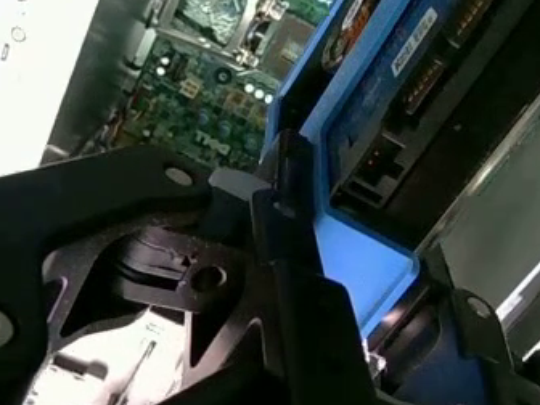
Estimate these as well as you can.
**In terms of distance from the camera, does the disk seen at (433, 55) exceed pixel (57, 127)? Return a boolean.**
False

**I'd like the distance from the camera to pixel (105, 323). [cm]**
Approx. 10.4 centimetres.

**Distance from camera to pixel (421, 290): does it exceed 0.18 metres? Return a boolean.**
False

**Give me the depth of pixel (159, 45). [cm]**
Approx. 42.3 centimetres.

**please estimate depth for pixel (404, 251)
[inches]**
Approx. 5.3 inches.

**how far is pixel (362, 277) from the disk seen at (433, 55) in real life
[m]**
Approx. 0.047 metres.

